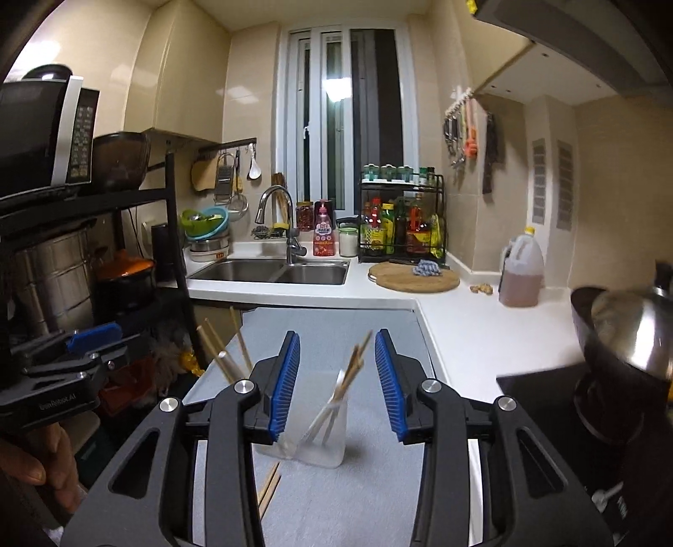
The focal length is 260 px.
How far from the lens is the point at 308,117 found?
1258mm

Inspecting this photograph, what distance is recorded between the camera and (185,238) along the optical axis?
3.873 ft

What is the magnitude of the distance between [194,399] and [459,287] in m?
0.865

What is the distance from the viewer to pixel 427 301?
2.431ft

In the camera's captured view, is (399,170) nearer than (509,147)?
No

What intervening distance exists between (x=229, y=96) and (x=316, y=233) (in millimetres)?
986

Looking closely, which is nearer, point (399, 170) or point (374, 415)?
point (374, 415)

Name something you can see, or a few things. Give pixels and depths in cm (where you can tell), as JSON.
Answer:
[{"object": "cup", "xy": [324, 433], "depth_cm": 28.7}, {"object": "sink", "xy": [274, 271]}, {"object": "black shelf rack", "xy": [133, 201], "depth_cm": 54.1}]

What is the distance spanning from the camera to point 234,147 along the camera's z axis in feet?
4.027

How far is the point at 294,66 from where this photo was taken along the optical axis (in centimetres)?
115.6

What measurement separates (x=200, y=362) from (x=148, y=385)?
0.276 meters

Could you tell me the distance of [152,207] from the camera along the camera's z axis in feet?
3.261

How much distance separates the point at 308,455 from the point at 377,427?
0.127m

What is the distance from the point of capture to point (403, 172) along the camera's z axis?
1.072 metres

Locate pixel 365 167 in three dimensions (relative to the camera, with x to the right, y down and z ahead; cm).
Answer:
(13.4, -49.1, 109.4)

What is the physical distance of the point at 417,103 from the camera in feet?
3.535

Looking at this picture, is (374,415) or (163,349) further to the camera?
(163,349)

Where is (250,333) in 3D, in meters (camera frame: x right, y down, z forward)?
(-0.236, 0.158, 0.670)
